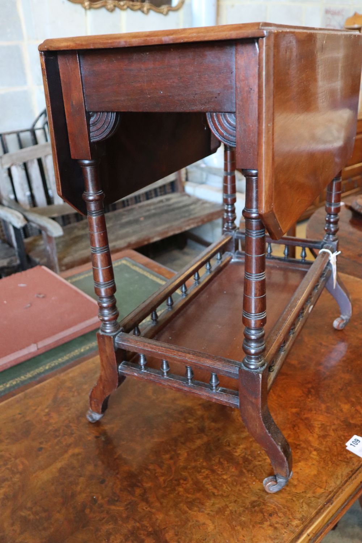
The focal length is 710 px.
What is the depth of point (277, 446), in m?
1.058
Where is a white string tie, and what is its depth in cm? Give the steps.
Position in the image: (332, 262)
Edges: (328, 248), (335, 287)
Span in the image = √((335 − 328)² + (287 − 248)²) = 40 px
Physical span ≈ 7.9 cm
Distance = focal length × physical span ÷ span in the image = 710 × 7.9 ÷ 40 = 140.2 cm
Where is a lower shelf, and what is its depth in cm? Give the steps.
Position in the image: (225, 315)
Edges: (150, 367), (302, 263)
Span in the image = √((302 − 150)² + (367 − 263)²) = 184 px
Physical span ≈ 34.6 cm
Distance = focal length × physical span ÷ span in the image = 710 × 34.6 ÷ 184 = 133.5 cm
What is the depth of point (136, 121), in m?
1.172
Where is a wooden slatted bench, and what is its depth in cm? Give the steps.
Position in the image: (131, 228)
Edges: (28, 254), (220, 205)
Span in the image = √((220 − 28)² + (254 − 205)²) = 198 px
Physical span ≈ 74.7 cm
Distance = focal length × physical span ÷ span in the image = 710 × 74.7 ÷ 198 = 267.9 cm
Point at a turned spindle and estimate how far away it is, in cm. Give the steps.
Position in the image: (254, 277)
Edges: (251, 169), (254, 368)
Span in the image = √((254 − 251)² + (368 − 169)²) = 199 px
Physical span ≈ 28.1 cm
Distance = focal length × physical span ÷ span in the image = 710 × 28.1 ÷ 199 = 100.3 cm
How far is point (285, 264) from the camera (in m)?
1.516
